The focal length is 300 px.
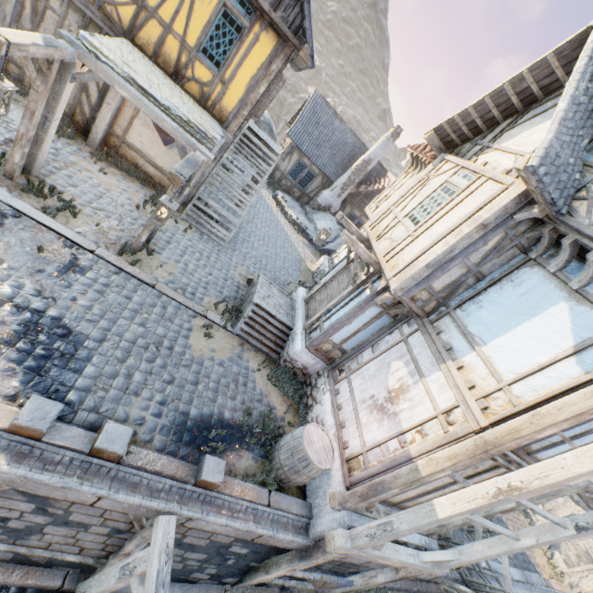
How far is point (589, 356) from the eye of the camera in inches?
170

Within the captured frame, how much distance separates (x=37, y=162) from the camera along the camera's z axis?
6.64 m

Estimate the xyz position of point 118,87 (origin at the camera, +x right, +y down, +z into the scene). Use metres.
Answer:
(-3.52, -4.12, 5.84)

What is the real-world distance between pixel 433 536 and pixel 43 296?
9.76m

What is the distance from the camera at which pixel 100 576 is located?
4.92 m

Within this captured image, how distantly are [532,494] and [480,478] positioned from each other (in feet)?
7.67

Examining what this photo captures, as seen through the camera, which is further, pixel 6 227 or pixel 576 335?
pixel 6 227

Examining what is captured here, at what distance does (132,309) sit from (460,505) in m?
6.89

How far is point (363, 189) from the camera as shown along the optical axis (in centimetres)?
2059

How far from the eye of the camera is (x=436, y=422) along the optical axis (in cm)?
548

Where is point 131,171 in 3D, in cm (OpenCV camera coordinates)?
(-524, -395, 939)

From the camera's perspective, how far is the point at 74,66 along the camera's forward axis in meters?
5.65

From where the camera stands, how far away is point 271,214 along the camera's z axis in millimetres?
16797

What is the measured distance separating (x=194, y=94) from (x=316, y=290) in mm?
6813

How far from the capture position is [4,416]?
385 cm

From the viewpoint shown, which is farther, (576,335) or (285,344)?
(285,344)

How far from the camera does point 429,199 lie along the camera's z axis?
303 inches

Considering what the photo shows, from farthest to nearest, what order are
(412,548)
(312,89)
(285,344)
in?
(312,89) → (285,344) → (412,548)

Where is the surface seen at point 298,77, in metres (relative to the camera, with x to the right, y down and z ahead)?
(0.46, -43.19, 58.44)

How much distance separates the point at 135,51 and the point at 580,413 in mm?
11507

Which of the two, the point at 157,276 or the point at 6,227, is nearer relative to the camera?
the point at 6,227

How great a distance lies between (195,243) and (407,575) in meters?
10.4

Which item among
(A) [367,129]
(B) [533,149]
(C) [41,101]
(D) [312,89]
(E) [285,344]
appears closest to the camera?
(C) [41,101]
